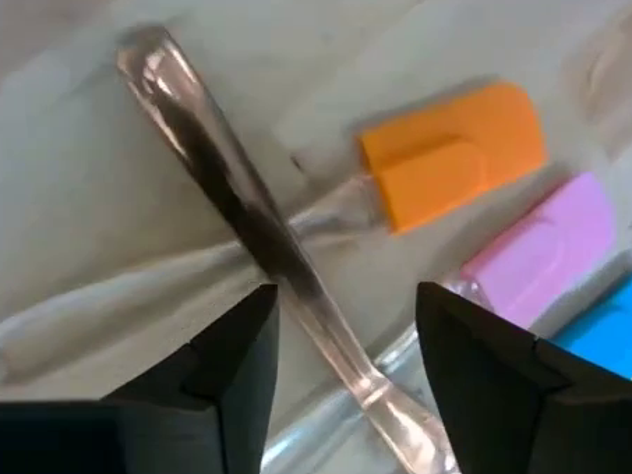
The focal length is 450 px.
the brown-handled knife at [246, 219] depth (from camera) ... 4.8 in
the spot at pixel [356, 229] distance to camera ... 5.3 in
the spot at pixel [433, 225] camera depth ... 5.7 in
sensor-to-spot at pixel [257, 409] distance ... 3.2 in
depth reading for the spot at pixel [211, 10] ... 4.5 in
lens-to-spot at pixel [349, 352] distance ... 5.5 in
